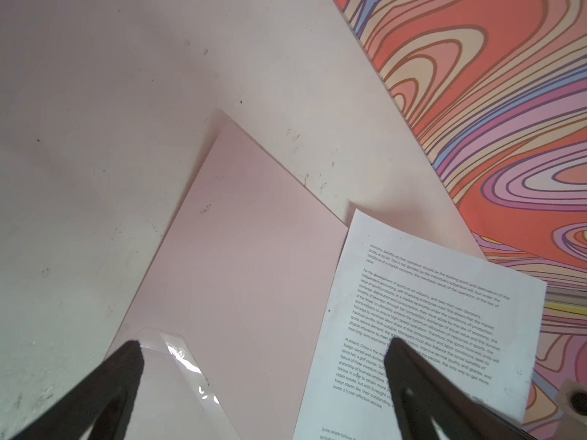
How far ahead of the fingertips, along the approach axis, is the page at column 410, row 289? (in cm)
I'd say 15.1 centimetres.
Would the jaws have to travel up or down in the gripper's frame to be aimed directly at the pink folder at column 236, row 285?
You'd move down.
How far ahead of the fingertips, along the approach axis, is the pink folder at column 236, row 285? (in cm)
I'd say 9.4 centimetres.
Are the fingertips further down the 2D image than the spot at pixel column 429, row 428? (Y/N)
N.
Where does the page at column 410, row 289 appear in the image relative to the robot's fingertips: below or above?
The page at column 410, row 289 appears above the robot's fingertips in the image.
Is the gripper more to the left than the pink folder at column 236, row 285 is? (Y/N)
N
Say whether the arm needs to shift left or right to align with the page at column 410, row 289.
For the page at column 410, row 289, it's right.
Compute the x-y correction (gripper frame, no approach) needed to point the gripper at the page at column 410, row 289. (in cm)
Go 17.3 centimetres to the right and 10.7 centimetres down.
